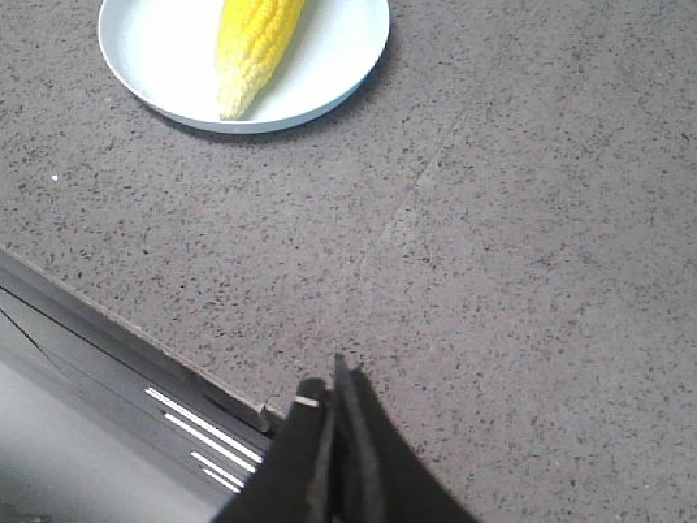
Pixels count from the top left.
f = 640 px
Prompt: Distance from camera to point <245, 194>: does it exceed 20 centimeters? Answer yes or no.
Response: yes

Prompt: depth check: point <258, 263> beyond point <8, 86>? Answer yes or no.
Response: no

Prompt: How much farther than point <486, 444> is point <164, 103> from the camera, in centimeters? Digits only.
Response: 8.7

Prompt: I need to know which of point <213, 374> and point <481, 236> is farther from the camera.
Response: point <481, 236>

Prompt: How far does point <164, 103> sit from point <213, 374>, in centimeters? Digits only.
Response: 17.6

